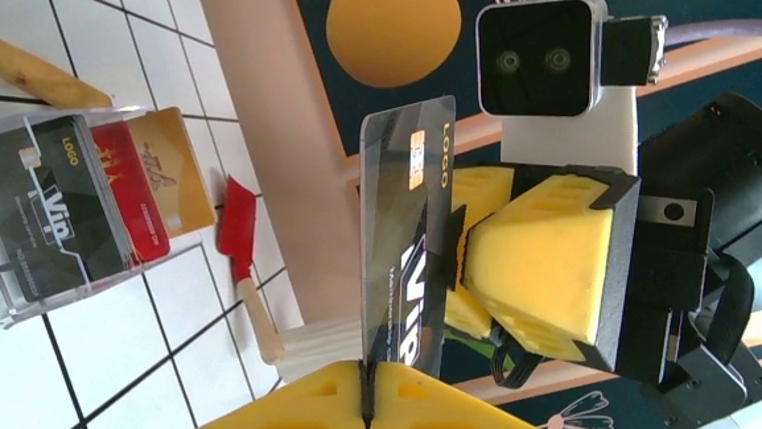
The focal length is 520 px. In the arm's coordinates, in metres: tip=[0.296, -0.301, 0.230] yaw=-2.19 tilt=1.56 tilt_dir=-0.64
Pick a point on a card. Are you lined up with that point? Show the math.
Card: pixel (403, 225)
Spot straight below the gripper: left of the picture
Error right in the picture ≈ -0.018 m (as if seen from straight overhead; perspective puts the point's pixel right of the landing spot)
Error up in the picture ≈ 0.020 m
Picture right, in the arm's axes = (cos(yaw), sin(yaw)) = (cos(-2.19), sin(-2.19)) = (-0.580, -0.814)
Picture up, in the arm's axes = (-sin(yaw), cos(yaw)) = (0.814, -0.580)
Move = error right * picture right + error up * picture up = -0.018 * (-0.580, -0.814) + 0.020 * (0.814, -0.580) = (0.027, 0.003) m
New position = tip + move = (0.296, -0.301) + (0.027, 0.003) = (0.323, -0.298) m
Distance to move = sqrt(0.027^2 + 0.003^2) = 0.027 m
Lined up (within 0.02 m)? 0.027 >= 0.02, so no
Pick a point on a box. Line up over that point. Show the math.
Box: pixel (20, 289)
Spot straight below the gripper: left of the picture
Error right in the picture ≈ 0.026 m
Error up in the picture ≈ 0.158 m
Picture right, in the arm's axes = (cos(yaw), sin(yaw)) = (cos(-2.19), sin(-2.19)) = (-0.580, -0.814)
Picture up, in the arm's axes = (-sin(yaw), cos(yaw)) = (0.814, -0.580)
Move = error right * picture right + error up * picture up = 0.026 * (-0.580, -0.814) + 0.158 * (0.814, -0.580) = (0.114, -0.113) m
New position = tip + move = (0.296, -0.301) + (0.114, -0.113) = (0.410, -0.414) m
Distance to move = sqrt(0.114^2 + (-0.113)^2) = 0.161 m
Lined up to begin with (within 0.02 m)? 0.161 >= 0.02, so no
